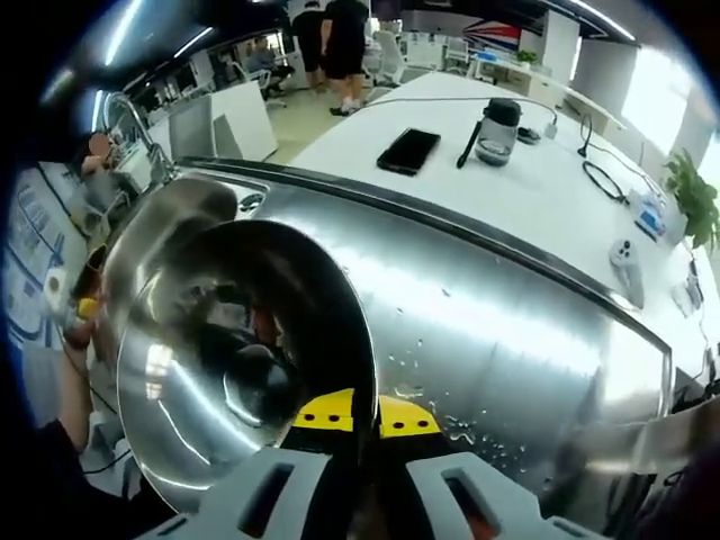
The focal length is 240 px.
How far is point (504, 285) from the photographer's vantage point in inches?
8.10

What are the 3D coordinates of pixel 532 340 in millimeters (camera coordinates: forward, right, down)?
(175, 148, 58)

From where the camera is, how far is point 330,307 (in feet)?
0.457

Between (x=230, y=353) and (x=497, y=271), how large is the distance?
25.8cm

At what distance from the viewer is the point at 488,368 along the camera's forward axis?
16.9cm

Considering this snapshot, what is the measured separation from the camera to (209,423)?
5.28 inches

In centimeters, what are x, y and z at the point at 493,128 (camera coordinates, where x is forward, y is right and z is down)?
(31.8, 21.6, -26.2)

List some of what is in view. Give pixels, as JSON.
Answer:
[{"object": "wall posters", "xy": [25, 264]}]

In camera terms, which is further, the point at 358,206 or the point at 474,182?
the point at 474,182

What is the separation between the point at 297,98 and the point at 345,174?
3647 millimetres

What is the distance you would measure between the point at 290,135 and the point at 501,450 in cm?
260.7

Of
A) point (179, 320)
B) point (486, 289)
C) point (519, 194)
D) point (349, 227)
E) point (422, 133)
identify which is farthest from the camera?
point (422, 133)

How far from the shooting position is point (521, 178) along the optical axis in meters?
0.358

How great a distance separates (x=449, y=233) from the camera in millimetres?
241

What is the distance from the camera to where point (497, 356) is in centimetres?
17.3

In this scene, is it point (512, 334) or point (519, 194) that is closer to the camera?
point (512, 334)

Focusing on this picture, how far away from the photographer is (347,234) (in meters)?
0.247

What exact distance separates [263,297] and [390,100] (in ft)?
2.252
